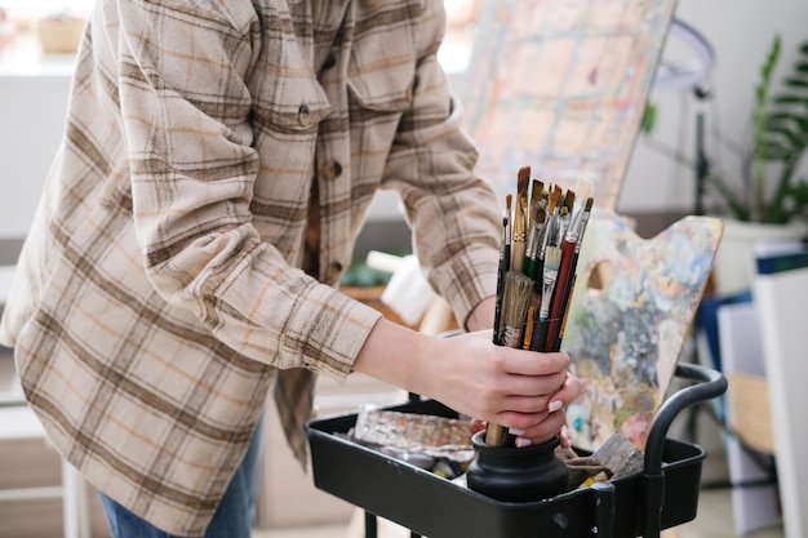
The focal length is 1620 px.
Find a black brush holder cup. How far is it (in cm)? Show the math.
Pixel: (516, 471)
Opposite edges: (469, 467), (567, 475)
Span in the image = sqrt((567 - 469)^2 + (475 - 467)^2) = 98 px
Physical span: about 9.5 cm
Depth = focal length * physical span / span in the image = 1620 * 9.5 / 98 = 157.0 cm
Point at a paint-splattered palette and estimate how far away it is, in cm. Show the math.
Pixel: (633, 321)
Opposite edges: (594, 448), (674, 223)
Span in the image = sqrt((674 - 594)^2 + (448 - 223)^2) = 239 px
Physical span: about 28.6 cm
Depth = focal length * physical span / span in the image = 1620 * 28.6 / 239 = 193.9 cm
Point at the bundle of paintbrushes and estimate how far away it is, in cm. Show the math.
Pixel: (537, 267)
Opposite edges: (504, 443), (553, 187)
Span in the image = sqrt((553 - 504)^2 + (443 - 187)^2) = 261 px
Physical span: about 24.3 cm
Depth = focal length * physical span / span in the image = 1620 * 24.3 / 261 = 150.8 cm
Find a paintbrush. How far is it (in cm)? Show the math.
Pixel: (511, 332)
Opposite edges: (493, 445), (520, 272)
Span in the image = sqrt((520 - 493)^2 + (445 - 272)^2) = 175 px
Physical span: about 16.4 cm
Depth = focal length * physical span / span in the image = 1620 * 16.4 / 175 = 151.8 cm
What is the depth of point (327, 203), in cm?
188.4
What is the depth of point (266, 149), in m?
1.771
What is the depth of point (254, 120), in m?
1.772
